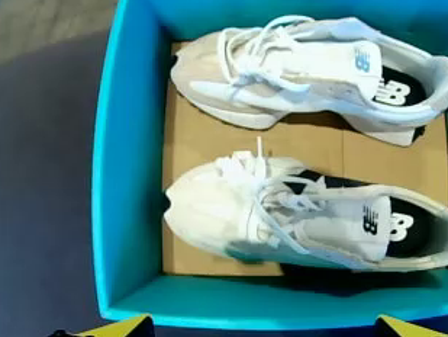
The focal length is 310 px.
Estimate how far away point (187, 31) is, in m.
0.307
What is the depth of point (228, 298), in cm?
25.4
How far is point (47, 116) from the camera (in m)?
0.340
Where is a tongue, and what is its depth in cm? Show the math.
Pixel: (353, 225)
Edges: (295, 229), (389, 229)
Apparent span = 389 - 295 = 94 px
Physical span ≈ 7.5 cm
Distance = focal length · physical span / apparent span = 310 · 7.5 / 94 = 24.7 cm
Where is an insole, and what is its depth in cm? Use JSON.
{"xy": [397, 90], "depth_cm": 29.4}
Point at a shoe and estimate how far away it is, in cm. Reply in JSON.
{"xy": [250, 77], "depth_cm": 24.9}
